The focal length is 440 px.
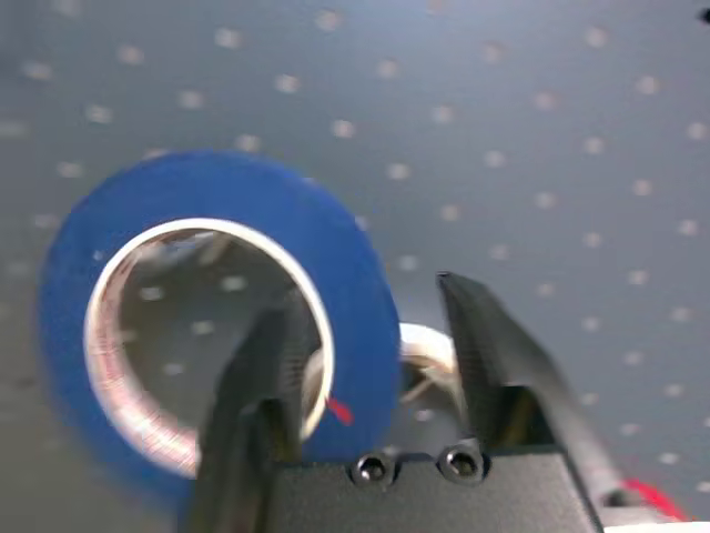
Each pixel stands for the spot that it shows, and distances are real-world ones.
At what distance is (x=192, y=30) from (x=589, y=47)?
122 millimetres

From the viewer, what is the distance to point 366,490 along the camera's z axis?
0.060 metres

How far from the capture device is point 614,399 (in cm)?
15.7

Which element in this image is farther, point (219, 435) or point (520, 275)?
point (520, 275)

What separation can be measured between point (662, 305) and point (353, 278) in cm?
11.6

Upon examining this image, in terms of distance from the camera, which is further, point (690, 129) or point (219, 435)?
point (690, 129)

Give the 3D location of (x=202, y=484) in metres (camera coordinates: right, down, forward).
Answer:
(-0.022, 0.033, 0.065)

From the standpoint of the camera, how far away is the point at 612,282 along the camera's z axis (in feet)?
0.487

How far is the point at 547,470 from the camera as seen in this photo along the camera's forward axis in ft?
0.207

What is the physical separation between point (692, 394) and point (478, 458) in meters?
0.142

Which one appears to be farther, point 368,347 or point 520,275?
point 520,275

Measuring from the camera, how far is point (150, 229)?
108 millimetres

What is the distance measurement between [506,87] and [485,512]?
0.122 meters

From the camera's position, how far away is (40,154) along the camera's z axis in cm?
13.8

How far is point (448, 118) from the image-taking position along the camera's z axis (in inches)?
5.43

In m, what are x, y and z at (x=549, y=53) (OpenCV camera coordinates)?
(0.062, -0.065, 0.134)

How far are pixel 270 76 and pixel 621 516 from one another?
0.135 meters

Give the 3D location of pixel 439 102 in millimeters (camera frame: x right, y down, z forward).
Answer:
(28, -51, 137)

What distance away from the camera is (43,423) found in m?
0.152

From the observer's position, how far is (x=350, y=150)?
139 mm

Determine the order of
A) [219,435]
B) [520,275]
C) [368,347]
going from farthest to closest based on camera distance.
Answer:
[520,275], [368,347], [219,435]

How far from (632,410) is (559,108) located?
11.1 centimetres

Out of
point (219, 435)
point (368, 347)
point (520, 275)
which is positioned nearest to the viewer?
point (219, 435)
